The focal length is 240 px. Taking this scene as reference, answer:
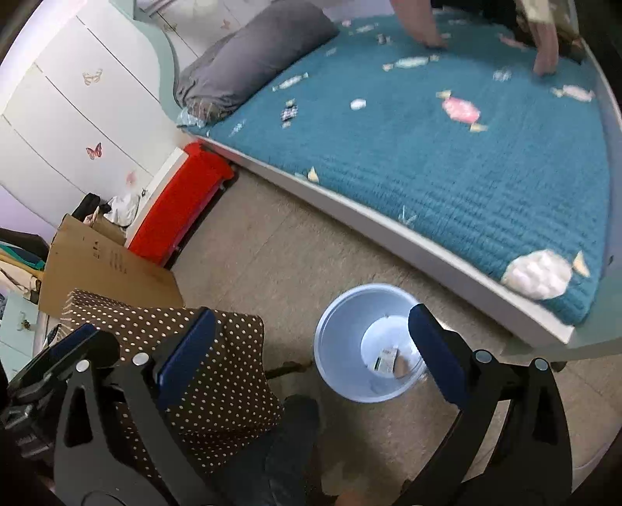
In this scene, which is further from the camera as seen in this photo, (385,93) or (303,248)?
(303,248)

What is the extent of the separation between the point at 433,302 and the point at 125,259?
57.09 inches

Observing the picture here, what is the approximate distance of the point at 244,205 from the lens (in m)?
1.298

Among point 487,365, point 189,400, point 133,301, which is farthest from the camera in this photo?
point 133,301

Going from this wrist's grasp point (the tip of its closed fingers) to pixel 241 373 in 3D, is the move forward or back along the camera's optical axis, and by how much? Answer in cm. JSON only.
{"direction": "forward", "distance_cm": 14.9}

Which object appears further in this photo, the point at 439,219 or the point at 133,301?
the point at 133,301

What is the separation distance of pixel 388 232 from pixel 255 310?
28.73 inches

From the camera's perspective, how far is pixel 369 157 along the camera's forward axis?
424 mm

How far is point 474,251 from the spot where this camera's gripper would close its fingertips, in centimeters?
25.2

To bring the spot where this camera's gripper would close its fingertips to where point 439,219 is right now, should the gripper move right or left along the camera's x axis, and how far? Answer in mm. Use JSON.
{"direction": "right", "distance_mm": 178}

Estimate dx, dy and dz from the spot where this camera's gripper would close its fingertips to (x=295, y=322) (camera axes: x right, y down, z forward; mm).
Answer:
(-63, 264, 707)

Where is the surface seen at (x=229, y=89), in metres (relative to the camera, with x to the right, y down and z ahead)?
(-0.363, -0.660, 0.857)

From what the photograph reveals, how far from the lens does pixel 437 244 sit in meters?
0.315

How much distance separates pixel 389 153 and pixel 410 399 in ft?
2.128

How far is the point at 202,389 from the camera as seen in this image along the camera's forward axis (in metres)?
0.221

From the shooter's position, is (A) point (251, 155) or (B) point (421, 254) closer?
(B) point (421, 254)

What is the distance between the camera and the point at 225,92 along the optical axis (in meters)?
0.854

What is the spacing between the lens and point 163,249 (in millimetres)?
1306

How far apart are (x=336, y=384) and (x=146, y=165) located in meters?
1.683

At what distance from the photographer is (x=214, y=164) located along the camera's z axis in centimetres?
130.9

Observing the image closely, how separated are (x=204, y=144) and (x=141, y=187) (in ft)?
1.893

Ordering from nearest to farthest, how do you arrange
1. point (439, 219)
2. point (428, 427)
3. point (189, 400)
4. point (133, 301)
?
point (189, 400), point (439, 219), point (428, 427), point (133, 301)

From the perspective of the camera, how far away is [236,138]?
77.8cm

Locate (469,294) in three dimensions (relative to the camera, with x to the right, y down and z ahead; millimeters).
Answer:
(265, 93, 333)

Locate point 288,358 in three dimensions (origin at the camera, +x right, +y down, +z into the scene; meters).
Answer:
(-0.087, 0.425, 0.782)

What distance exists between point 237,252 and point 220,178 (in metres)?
0.534

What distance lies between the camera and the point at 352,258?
0.840m
